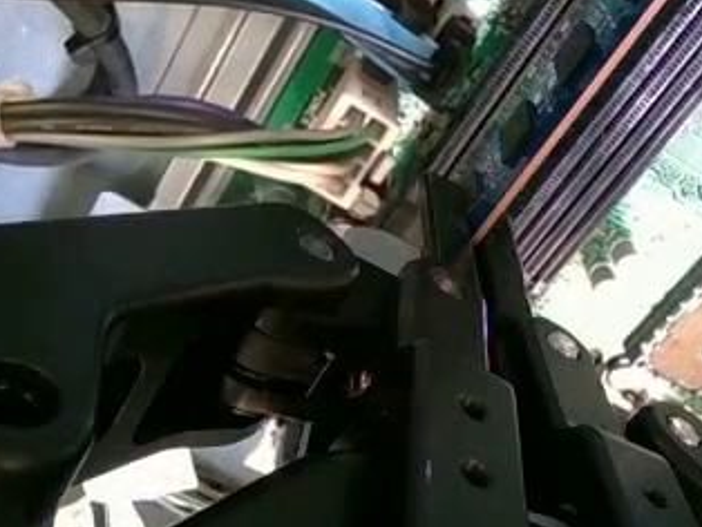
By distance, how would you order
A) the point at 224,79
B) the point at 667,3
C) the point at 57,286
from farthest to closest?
the point at 224,79
the point at 667,3
the point at 57,286

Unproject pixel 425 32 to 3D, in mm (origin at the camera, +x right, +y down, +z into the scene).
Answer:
(13, -40, 153)

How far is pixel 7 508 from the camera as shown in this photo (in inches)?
2.70

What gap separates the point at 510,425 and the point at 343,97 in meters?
0.085

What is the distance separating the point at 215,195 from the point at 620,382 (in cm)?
10.1

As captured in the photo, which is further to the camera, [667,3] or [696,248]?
[696,248]

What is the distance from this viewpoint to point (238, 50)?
17.7 cm

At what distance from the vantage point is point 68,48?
160 millimetres

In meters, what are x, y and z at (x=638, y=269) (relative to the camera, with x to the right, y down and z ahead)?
(0.062, 0.001, 0.188)

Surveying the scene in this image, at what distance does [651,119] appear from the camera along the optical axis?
164mm

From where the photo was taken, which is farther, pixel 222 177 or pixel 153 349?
pixel 222 177

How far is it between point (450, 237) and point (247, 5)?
0.151 feet

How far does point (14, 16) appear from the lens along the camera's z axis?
0.182 metres

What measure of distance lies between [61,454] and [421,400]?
3.6 centimetres

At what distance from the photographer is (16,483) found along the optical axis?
0.067 metres

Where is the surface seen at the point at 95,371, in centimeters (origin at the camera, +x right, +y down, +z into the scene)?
(-2.1, 0.9, 7.6)

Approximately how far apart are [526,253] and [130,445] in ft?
0.332

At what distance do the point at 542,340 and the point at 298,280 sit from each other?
0.036 m

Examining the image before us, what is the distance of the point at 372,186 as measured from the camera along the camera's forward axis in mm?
168

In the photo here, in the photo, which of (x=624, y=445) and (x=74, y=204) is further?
(x=74, y=204)

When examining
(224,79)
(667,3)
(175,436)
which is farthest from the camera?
(224,79)

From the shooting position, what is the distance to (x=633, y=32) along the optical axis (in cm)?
15.2

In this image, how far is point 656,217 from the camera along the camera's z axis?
181 mm
